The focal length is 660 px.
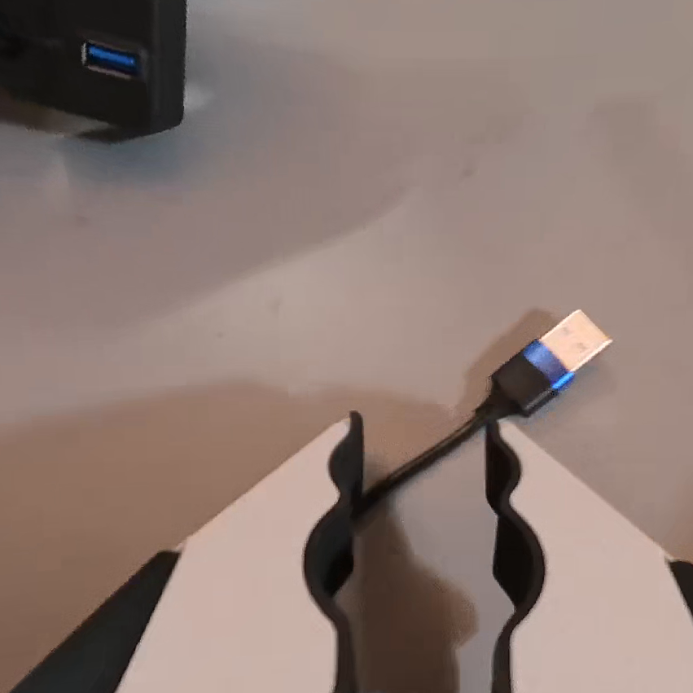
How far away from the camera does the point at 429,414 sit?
6.54 inches

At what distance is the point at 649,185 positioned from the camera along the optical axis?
7.29 inches

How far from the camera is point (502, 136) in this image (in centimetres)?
20.0

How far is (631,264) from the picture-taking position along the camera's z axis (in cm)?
17.5
